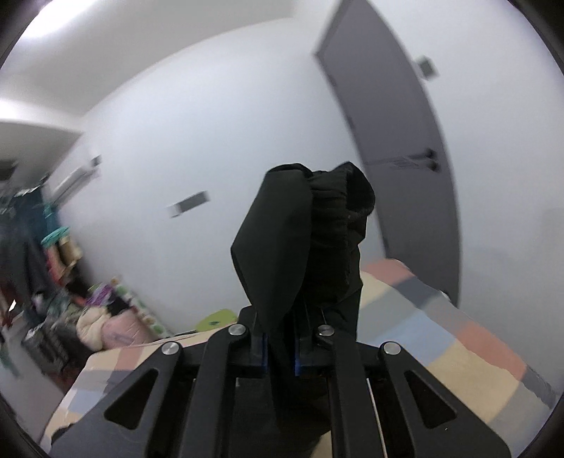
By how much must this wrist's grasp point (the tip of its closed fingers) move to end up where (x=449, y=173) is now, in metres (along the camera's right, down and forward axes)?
(0.770, -0.309, 0.613)

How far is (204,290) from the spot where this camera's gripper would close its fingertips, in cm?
179.7

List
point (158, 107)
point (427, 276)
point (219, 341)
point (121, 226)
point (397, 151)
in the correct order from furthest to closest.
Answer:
1. point (121, 226)
2. point (158, 107)
3. point (427, 276)
4. point (397, 151)
5. point (219, 341)

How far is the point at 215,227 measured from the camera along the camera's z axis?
1642 mm

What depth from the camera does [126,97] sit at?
4.240ft

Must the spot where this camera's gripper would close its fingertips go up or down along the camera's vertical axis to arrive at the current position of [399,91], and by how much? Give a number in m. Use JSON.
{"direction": "up", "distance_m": 0.747}

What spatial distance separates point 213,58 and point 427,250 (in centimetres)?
217.7

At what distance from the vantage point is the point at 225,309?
66.38 inches

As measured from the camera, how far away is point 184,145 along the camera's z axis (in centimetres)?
147.7

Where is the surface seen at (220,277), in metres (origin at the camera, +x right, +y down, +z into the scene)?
(-0.501, 0.370, 1.731)

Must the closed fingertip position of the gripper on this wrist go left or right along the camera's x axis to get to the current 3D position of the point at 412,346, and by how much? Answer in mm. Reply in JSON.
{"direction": "right", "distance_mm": 339}

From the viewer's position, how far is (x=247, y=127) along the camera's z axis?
4.920 feet

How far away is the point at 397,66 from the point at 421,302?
3.438 ft

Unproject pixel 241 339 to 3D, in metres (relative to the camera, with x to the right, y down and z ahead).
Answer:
(-0.016, 0.043, 0.079)

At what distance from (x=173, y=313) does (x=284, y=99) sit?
2.089 meters

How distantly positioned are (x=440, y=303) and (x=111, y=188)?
7.515ft

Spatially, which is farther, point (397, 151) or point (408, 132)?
point (397, 151)

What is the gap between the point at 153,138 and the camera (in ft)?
4.689

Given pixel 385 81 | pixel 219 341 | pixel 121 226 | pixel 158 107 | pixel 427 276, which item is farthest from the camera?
pixel 121 226

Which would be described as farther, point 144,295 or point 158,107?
point 144,295

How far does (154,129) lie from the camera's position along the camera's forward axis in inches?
55.54

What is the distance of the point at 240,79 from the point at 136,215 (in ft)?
4.666

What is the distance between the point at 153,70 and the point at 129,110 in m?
0.417

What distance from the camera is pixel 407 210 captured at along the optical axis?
1.219 metres

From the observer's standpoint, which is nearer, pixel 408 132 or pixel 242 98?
pixel 408 132

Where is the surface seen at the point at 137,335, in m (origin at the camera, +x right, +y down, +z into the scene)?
(-1.250, 0.897, 1.426)

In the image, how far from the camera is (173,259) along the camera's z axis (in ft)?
5.425
